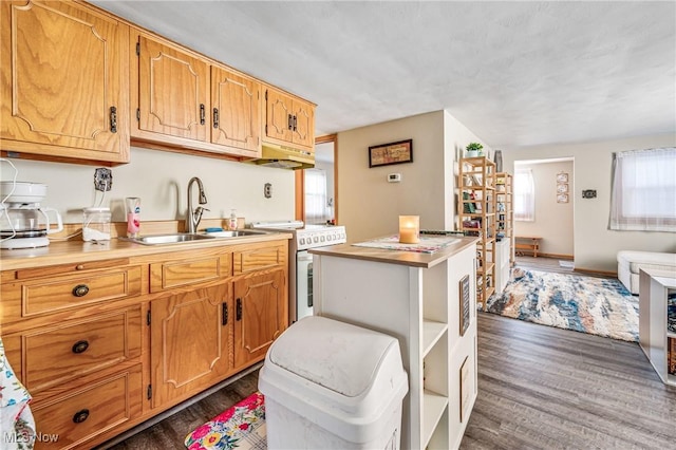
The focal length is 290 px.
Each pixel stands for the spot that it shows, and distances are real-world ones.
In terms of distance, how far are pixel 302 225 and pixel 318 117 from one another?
140 centimetres

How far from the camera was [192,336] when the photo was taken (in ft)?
5.65

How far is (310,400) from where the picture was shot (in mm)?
896

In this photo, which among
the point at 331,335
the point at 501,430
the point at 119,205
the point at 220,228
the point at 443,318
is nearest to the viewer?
the point at 331,335

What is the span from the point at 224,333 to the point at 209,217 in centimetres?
108

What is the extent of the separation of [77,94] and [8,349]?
4.16 ft

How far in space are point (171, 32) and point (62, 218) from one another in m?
1.34

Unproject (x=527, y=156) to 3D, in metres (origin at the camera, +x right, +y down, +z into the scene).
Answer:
(3.79, -1.36, 5.73)

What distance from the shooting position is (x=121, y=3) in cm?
159

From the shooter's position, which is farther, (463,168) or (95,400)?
(463,168)

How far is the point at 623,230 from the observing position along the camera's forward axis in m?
4.96

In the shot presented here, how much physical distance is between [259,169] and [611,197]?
597 cm

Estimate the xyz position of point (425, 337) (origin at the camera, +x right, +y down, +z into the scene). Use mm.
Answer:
(348, 449, 1146)

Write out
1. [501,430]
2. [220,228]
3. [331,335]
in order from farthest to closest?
[220,228]
[501,430]
[331,335]

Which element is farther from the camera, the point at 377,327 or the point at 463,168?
the point at 463,168

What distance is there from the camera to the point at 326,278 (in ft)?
4.17

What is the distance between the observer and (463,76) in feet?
8.04

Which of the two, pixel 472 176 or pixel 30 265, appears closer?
pixel 30 265

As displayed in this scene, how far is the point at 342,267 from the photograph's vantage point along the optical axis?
4.00ft

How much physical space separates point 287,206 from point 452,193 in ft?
6.81

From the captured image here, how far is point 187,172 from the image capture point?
2367mm

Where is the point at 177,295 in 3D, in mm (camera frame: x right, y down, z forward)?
(-925, 406, 1658)

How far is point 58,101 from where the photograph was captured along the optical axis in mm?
1492
